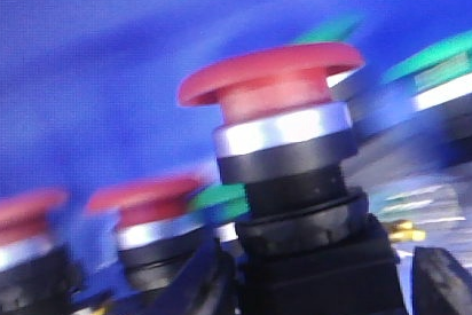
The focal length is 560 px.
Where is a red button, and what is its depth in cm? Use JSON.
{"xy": [262, 84], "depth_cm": 11.3}
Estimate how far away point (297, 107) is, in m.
0.11
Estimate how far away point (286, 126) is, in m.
0.11
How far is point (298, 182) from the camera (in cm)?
11.3
